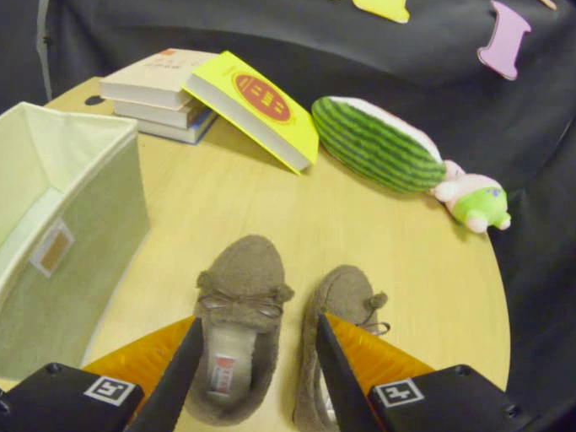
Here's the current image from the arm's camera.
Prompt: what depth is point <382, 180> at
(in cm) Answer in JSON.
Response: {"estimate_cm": 51.8}

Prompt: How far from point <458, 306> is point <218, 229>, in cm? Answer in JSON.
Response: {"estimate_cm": 41.1}

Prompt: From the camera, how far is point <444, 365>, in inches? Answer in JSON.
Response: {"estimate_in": 11.4}

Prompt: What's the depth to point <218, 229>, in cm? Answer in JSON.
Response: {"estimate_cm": 35.7}

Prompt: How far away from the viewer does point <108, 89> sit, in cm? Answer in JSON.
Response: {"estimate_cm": 35.4}

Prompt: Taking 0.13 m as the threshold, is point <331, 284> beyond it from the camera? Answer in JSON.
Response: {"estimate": true}

